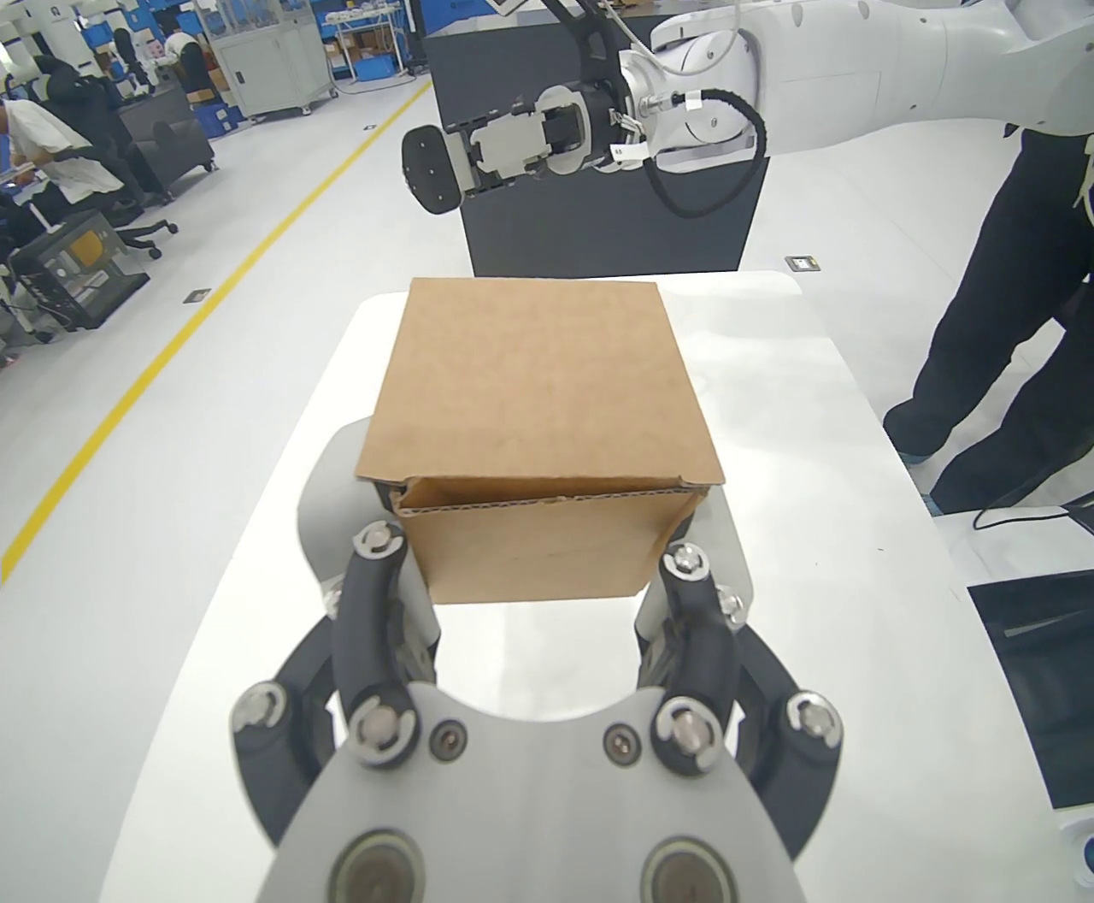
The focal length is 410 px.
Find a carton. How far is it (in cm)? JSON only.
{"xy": [528, 385], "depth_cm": 10.7}
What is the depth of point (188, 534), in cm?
116.4
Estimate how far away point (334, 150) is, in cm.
339.2
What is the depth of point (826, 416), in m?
0.38
